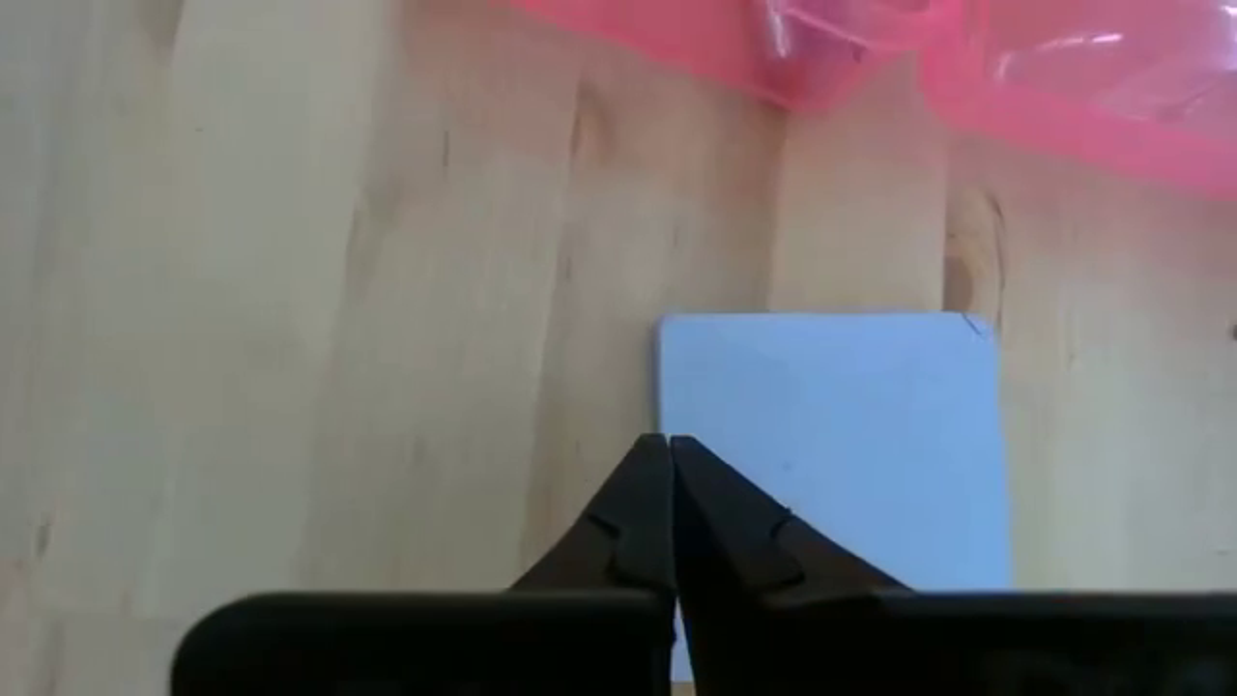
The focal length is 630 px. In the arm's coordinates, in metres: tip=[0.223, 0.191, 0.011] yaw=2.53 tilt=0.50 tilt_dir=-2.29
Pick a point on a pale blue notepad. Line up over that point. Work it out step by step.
Pale blue notepad: at (834, 482)
Going straight down, the gripper lands at: (652, 454)
Gap right in the image ~ 0.040 m
Gap up in the image ~ -0.006 m
Image right, in the arm's axes = (cos(yaw), sin(yaw)) = (cos(2.53), sin(2.53)) = (-0.819, 0.574)
Image up, in the arm's axes = (-sin(yaw), cos(yaw)) = (-0.574, -0.819)
Move = gap right * image right + gap up * image up = 0.040 * (-0.819, 0.574) + (-0.006) * (-0.574, -0.819) = (-0.029, 0.028) m
Target = tip + move = (0.223, 0.191) + (-0.029, 0.028) = (0.194, 0.219) m
Length of the move = sqrt((-0.029)**2 + 0.028**2) = 0.040 m
Lined up to begin with (within 0.02 m)? 0.040 >= 0.02, so no
